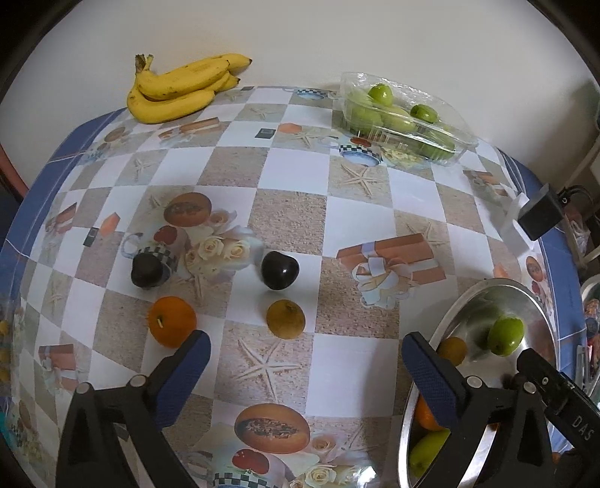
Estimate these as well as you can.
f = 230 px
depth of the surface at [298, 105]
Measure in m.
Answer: 0.279 m
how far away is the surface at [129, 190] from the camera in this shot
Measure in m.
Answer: 0.201 m
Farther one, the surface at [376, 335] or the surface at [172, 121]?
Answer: the surface at [172, 121]
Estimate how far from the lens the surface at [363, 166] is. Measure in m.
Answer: 0.227 m
